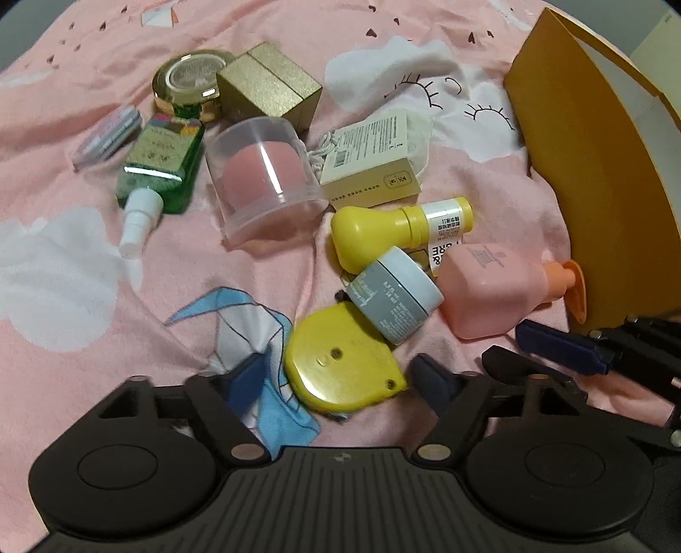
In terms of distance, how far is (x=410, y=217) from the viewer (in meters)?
0.169

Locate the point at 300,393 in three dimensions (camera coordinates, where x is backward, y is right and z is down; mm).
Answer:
(-136, -19, 49)

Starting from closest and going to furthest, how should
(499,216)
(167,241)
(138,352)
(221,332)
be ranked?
(138,352) → (221,332) → (167,241) → (499,216)

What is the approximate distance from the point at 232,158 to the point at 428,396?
15.4cm

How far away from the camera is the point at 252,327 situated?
14.2 centimetres

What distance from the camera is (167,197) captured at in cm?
16.4

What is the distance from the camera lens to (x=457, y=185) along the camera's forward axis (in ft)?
0.606

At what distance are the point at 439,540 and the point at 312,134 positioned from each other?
0.241 meters

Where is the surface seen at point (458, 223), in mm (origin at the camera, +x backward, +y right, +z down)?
(-171, 67, -35)

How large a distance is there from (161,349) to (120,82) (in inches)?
10.28

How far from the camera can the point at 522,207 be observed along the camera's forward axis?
0.579 ft

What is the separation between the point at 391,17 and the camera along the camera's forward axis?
0.269 meters

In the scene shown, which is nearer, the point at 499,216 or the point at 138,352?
the point at 138,352

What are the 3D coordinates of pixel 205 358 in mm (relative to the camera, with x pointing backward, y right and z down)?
(-115, -54, 29)

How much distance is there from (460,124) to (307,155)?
0.139 metres

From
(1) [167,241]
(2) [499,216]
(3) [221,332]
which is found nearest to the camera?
(3) [221,332]

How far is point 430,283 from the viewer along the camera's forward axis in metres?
0.147

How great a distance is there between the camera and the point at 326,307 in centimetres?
16.8

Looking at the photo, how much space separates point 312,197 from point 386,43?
18.0cm

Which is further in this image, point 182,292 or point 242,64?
point 242,64

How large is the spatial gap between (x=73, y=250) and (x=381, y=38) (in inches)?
11.22

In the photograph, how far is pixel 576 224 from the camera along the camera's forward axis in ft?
0.583

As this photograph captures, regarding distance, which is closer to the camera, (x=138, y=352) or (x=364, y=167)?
(x=138, y=352)
